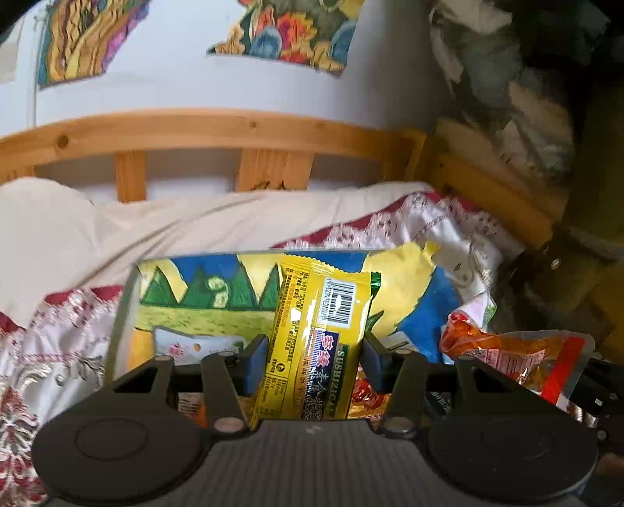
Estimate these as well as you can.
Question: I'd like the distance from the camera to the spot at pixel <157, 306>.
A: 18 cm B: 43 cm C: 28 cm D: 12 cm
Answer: C

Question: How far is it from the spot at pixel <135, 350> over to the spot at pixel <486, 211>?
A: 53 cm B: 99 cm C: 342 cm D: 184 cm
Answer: A

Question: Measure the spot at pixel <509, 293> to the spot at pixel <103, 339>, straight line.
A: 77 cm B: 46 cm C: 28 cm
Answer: B

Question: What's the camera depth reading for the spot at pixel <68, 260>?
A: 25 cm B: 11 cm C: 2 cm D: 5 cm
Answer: A

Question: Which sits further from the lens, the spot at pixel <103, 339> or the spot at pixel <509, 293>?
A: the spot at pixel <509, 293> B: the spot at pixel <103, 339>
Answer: A

